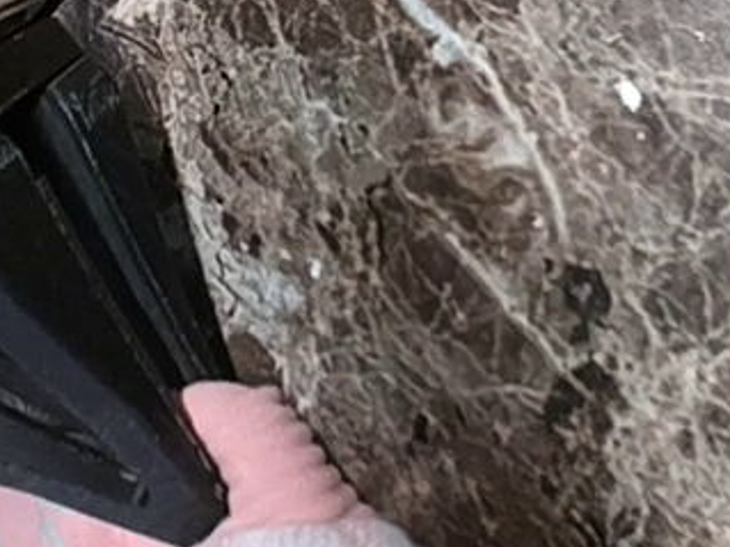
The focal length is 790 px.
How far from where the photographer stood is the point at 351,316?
0.14 metres

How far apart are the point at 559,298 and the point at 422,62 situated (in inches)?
1.85

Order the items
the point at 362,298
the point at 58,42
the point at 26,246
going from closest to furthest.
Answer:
the point at 26,246, the point at 58,42, the point at 362,298

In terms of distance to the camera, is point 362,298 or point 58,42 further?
point 362,298

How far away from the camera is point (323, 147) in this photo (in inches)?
5.62

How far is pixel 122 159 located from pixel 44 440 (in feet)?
0.17

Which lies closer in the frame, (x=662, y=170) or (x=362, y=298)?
(x=662, y=170)

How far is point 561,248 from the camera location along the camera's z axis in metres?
0.12

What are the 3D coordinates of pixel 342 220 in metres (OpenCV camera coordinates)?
(-0.004, -0.009, 0.142)

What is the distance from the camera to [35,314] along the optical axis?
0.10 m

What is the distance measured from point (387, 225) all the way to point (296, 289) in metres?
0.02

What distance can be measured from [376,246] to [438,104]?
1.07 inches

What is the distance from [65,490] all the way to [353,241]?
2.68 inches

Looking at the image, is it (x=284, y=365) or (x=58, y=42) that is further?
(x=284, y=365)

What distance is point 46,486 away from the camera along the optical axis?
0.415 feet

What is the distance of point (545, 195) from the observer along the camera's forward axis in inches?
4.93

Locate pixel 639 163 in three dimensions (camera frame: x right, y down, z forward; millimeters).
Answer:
(43, -17, 118)

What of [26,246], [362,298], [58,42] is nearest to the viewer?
[26,246]

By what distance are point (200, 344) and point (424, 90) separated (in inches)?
2.32

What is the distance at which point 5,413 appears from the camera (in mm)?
128

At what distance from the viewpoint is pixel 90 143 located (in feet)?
0.38

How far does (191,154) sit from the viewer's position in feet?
0.51

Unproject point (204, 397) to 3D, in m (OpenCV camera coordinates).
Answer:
(-0.027, 0.021, 0.131)
